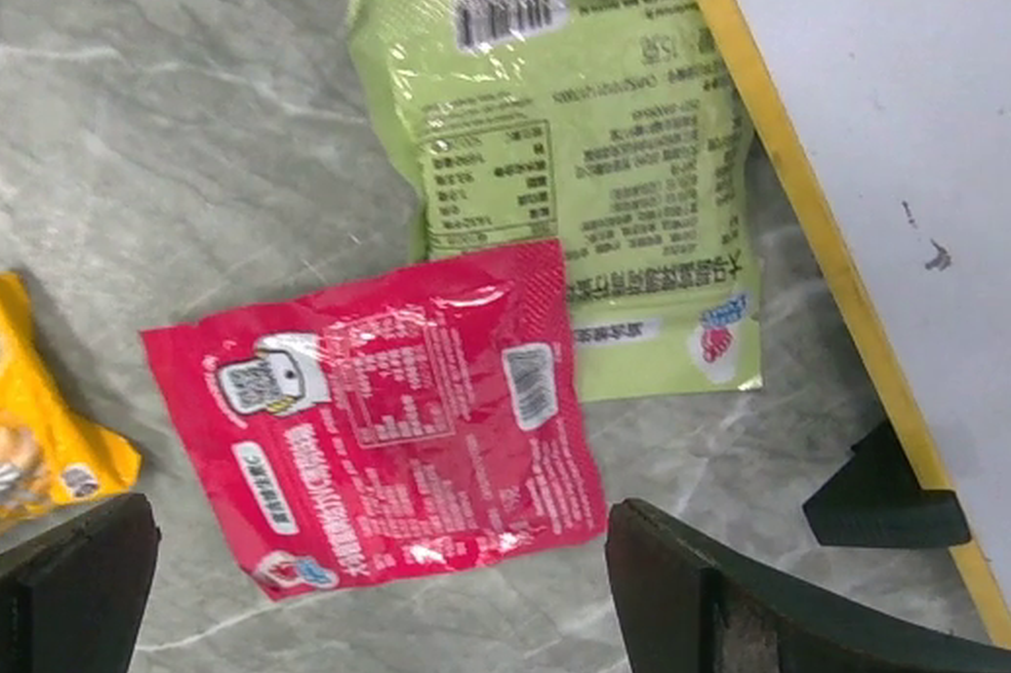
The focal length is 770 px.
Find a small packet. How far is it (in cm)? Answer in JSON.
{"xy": [383, 432], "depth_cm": 19.0}
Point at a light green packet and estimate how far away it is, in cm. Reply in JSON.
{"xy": [557, 96], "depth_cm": 15.3}
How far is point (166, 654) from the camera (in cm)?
24.0
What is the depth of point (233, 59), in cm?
17.5
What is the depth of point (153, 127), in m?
0.182
